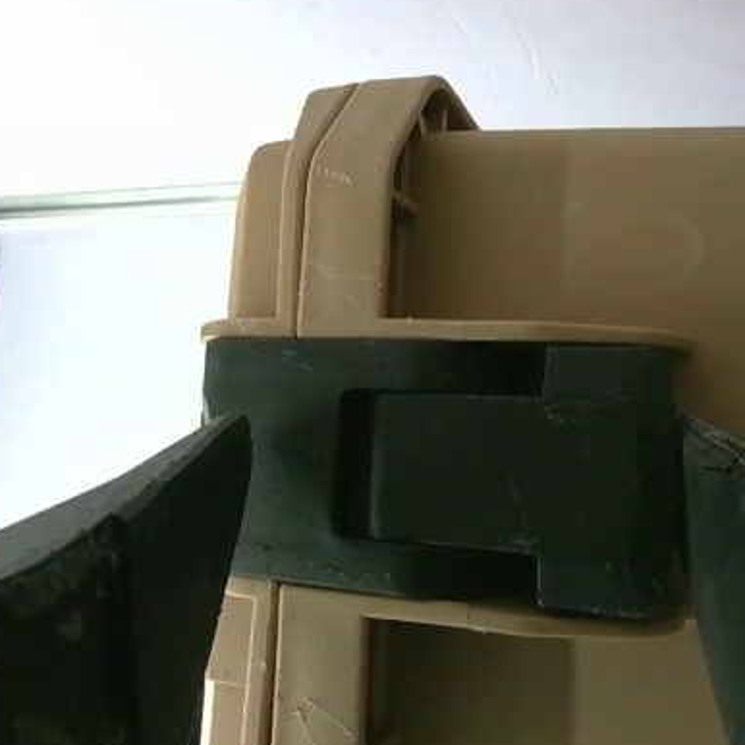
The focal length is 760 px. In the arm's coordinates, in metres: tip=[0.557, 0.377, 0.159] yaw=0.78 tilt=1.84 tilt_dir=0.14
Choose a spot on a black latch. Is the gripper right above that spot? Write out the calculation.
Black latch: at (425, 468)
Going straight down, the gripper lands at: (453, 433)
Offset right in the image ≈ -0.005 m
Offset up in the image ≈ 0.006 m, ignoring height (the point only appears below the landing spot because of the viewpoint)
Image right, in the arm's axes = (cos(yaw), sin(yaw)) = (cos(0.78), sin(0.78)) = (0.711, 0.703)
Image up, in the arm's axes = (-sin(yaw), cos(yaw)) = (-0.703, 0.711)
Move = offset right * image right + offset up * image up = -0.005 * (0.711, 0.703) + 0.006 * (-0.703, 0.711) = (-0.008, 0.001) m
Target = tip + move = (0.557, 0.377) + (-0.008, 0.001) = (0.549, 0.378) m
Length of the move = sqrt((-0.008)^2 + 0.001^2) = 0.008 m
Lined up (within 0.02 m)? 0.008 < 0.02, so yes
